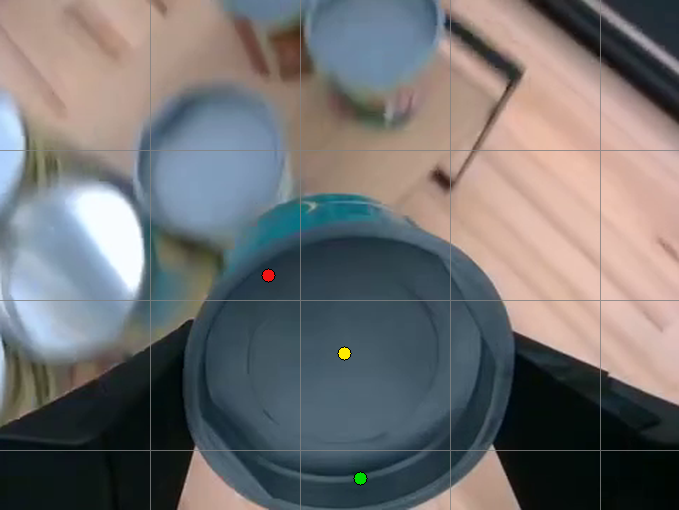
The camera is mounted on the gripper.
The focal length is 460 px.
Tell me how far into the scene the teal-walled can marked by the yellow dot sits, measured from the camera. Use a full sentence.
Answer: In this image, the depth of the teal-walled can marked by the yellow dot is roughly 0.093 m.
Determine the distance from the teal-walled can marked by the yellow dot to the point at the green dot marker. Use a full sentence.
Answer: The distance separating the teal-walled can marked by the yellow dot and the point at the green dot marker is roughly 0.028 m.
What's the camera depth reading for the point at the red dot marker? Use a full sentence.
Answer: From the viewpoint of this photo, the point at the red dot marker is 0.086 m away.
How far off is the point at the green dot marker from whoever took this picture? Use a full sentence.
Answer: Along the camera's viewing axis, the point at the green dot marker is 0.098 m out.
